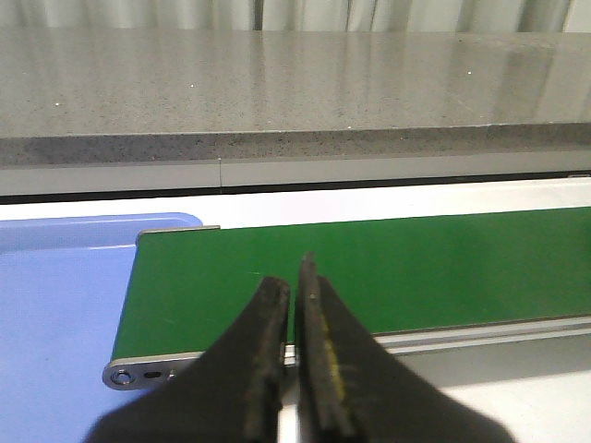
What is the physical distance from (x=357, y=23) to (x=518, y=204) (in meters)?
0.666

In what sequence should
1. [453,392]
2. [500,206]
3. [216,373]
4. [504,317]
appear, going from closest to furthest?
1. [216,373]
2. [504,317]
3. [453,392]
4. [500,206]

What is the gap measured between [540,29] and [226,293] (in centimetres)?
120.1

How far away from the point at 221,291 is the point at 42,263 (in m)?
0.245

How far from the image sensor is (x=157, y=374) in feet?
1.056

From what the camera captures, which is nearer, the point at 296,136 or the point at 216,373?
the point at 216,373

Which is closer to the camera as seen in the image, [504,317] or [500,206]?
[504,317]

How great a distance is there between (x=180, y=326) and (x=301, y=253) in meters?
0.129

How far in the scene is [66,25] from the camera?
1.071m

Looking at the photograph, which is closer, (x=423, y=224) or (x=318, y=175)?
(x=423, y=224)

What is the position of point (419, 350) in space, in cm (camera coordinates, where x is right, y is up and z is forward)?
(9.6, -11.7, 35.6)

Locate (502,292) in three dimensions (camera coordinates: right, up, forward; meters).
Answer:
(0.173, -0.076, 0.381)

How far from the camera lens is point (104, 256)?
51.1cm

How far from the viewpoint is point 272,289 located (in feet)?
0.359

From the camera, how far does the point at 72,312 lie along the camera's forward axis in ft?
1.436

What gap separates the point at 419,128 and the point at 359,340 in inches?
22.54

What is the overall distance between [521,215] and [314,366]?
46.6 centimetres

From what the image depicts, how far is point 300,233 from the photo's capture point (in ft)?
1.476

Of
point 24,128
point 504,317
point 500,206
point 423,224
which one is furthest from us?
point 500,206

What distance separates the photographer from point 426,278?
1.299 ft

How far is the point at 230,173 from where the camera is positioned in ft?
2.038

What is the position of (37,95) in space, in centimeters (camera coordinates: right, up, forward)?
(-38.4, 15.7, 67.8)

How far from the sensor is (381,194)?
650 millimetres
